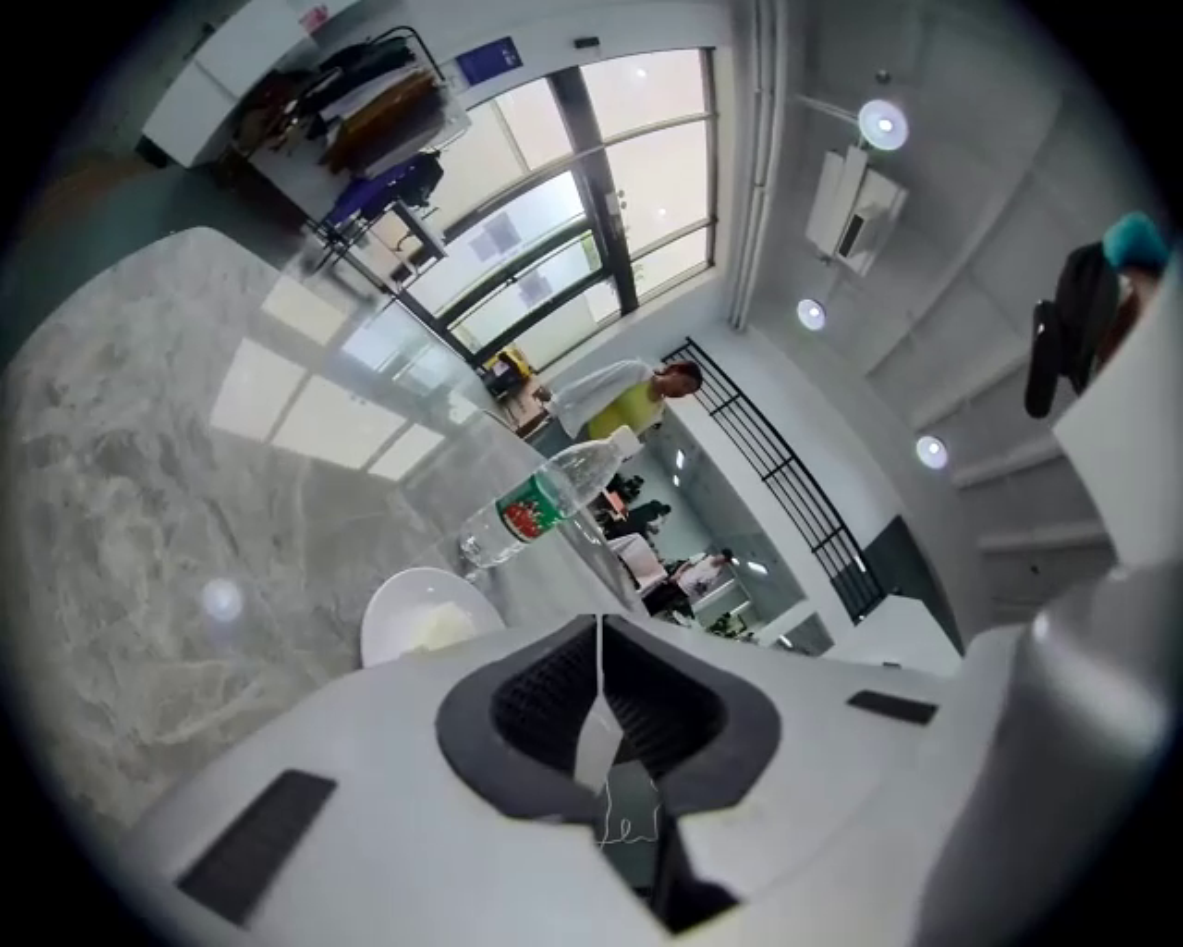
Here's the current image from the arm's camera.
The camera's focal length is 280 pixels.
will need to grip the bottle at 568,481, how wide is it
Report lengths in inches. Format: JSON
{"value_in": 2.4}
